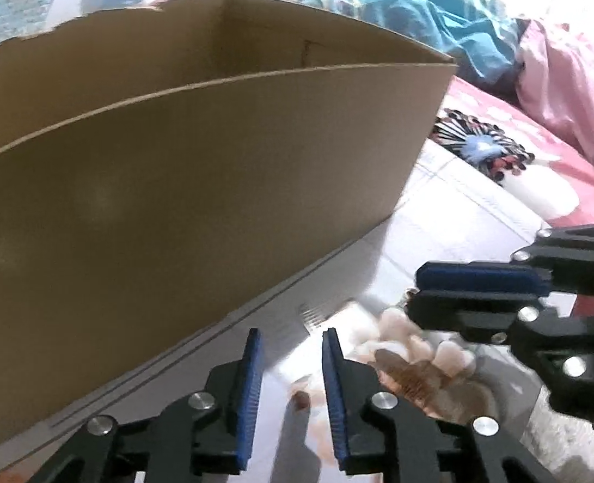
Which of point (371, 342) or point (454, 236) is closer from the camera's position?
point (371, 342)

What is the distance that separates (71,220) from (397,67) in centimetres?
11.5

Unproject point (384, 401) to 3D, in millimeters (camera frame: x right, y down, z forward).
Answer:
(22, 40, 75)

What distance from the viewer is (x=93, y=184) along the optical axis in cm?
6.2

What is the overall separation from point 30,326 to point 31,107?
0.700 ft

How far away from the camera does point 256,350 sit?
0.102 m

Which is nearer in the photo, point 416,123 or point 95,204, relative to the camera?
point 95,204

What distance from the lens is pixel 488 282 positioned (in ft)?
0.384

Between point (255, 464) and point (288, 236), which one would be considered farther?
point (288, 236)

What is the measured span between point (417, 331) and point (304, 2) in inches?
29.05

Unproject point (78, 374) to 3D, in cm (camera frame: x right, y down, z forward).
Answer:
(-8.2, 4.9, 9.9)

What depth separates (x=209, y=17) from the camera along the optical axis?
0.242m

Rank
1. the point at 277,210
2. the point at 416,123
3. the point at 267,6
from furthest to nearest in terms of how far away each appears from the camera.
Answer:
the point at 267,6, the point at 416,123, the point at 277,210

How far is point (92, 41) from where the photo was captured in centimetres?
18.7

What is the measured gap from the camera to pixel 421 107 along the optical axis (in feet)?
0.479

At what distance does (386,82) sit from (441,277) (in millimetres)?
80

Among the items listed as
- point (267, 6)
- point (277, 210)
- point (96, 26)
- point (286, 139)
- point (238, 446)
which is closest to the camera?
point (238, 446)

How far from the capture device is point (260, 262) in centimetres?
14.0

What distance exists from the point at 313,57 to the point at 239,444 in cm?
23.1

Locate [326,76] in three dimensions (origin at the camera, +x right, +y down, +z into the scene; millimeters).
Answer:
(9, -48, 88)

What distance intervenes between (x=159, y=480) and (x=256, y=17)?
0.297 metres

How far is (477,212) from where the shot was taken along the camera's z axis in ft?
0.761

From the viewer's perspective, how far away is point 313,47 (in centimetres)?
20.8
